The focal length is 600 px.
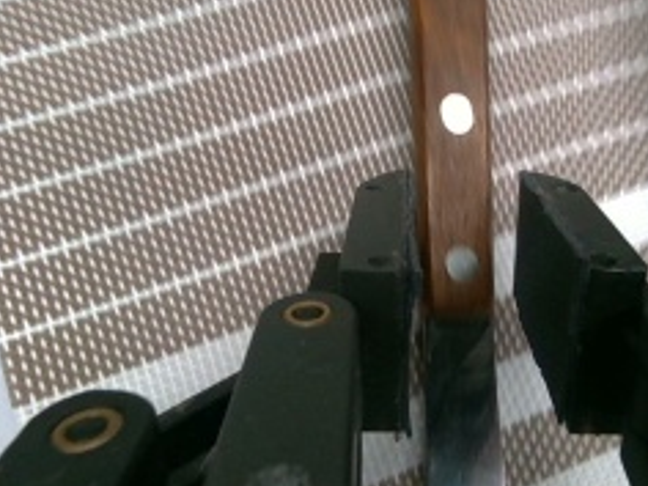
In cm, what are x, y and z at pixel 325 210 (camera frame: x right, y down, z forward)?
(0.1, -0.6, 11.6)

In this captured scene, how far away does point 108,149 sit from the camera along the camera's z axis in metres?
0.119

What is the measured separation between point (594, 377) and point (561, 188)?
0.029 meters

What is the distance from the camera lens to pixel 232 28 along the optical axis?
0.122m

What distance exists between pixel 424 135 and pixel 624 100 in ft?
0.176

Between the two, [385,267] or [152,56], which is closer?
[385,267]

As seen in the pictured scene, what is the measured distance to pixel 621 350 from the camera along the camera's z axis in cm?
7.1

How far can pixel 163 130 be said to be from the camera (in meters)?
0.119

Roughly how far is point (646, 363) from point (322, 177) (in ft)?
0.228

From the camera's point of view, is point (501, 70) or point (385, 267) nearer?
point (385, 267)

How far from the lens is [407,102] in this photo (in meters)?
0.119

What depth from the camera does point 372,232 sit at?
81 millimetres

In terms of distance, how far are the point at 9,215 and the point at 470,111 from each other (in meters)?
0.086

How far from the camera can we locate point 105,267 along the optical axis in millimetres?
115

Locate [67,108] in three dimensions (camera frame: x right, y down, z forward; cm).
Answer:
(-4.9, -2.6, 12.0)

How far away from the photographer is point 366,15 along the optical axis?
12.2 cm

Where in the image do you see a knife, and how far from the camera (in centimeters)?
(451, 116), 9.4 centimeters

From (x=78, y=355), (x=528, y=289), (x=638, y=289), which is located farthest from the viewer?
(x=78, y=355)
